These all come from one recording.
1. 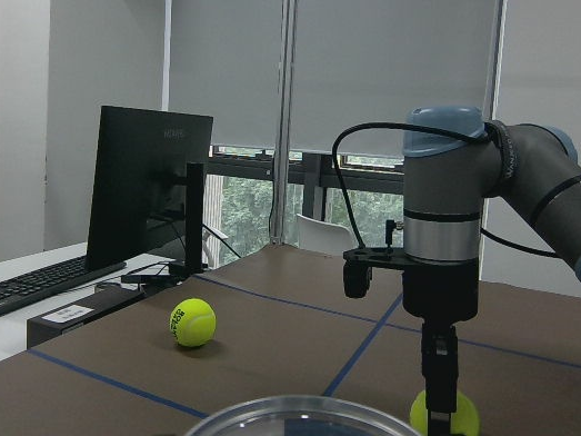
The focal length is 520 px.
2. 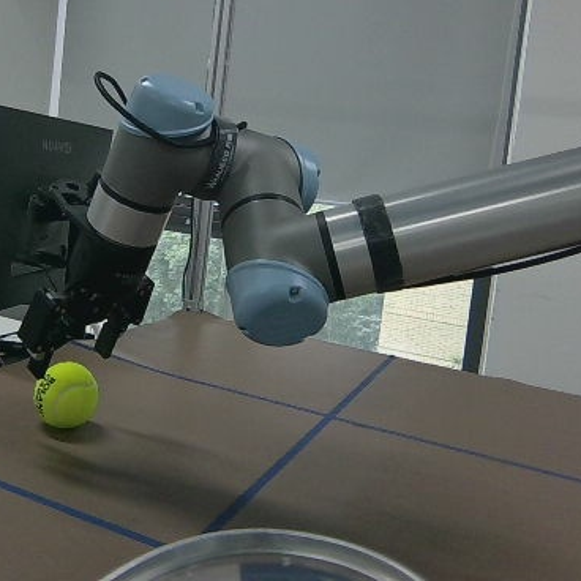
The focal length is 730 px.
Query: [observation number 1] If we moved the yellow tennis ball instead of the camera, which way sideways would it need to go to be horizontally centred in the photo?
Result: right
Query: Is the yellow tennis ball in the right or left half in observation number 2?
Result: left
